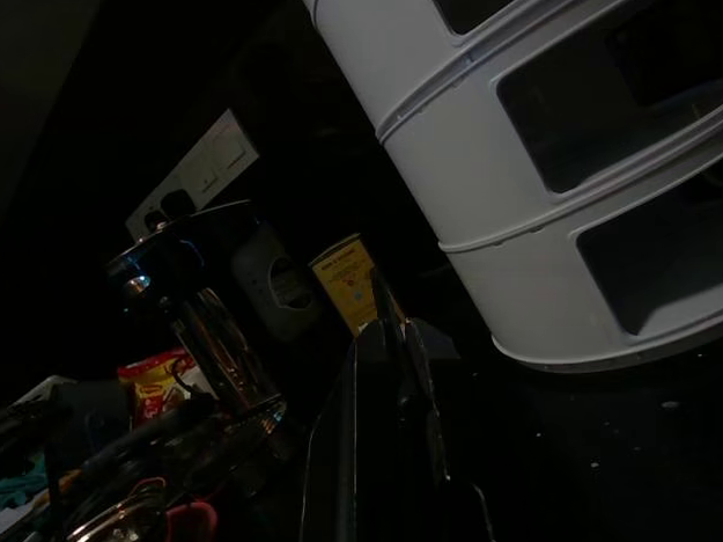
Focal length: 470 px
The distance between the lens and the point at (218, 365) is 20.5 inches.
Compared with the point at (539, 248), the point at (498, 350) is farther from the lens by 4.9 inches.
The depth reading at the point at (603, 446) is 10.0 inches.
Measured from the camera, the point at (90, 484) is 25.5 inches away.
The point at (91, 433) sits 29.3 inches from the camera.
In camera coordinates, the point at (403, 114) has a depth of 12.9 inches.
